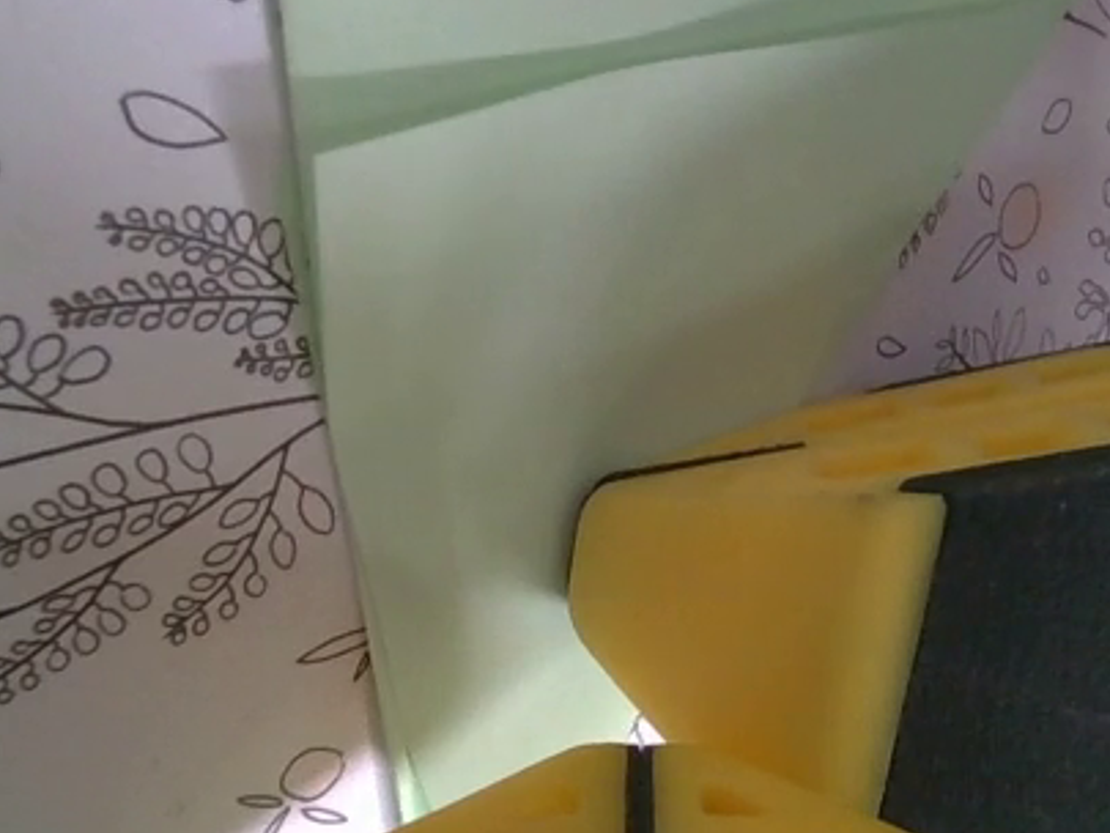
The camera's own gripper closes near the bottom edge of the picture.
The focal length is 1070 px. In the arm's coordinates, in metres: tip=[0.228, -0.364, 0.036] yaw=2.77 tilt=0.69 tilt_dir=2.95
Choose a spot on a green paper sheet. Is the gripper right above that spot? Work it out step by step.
Green paper sheet: pixel (650, 28)
Spot straight below the gripper: (511, 693)
Gap right in the image: about 0.018 m
Gap up in the image: about 0.064 m
Image right, in the arm's axes = (cos(yaw), sin(yaw)) = (cos(2.77), sin(2.77)) = (-0.932, 0.363)
Image up, in the arm's axes = (-sin(yaw), cos(yaw)) = (-0.363, -0.932)
Move = gap right * image right + gap up * image up = 0.018 * (-0.932, 0.363) + 0.064 * (-0.363, -0.932) = (-0.040, -0.053) m
Target = tip + move = (0.228, -0.364) + (-0.040, -0.053) = (0.188, -0.417) m
Length of the move = sqrt((-0.040)^2 + (-0.053)^2) = 0.066 m
Lined up (within 0.02 m)? 0.066 >= 0.02, so no
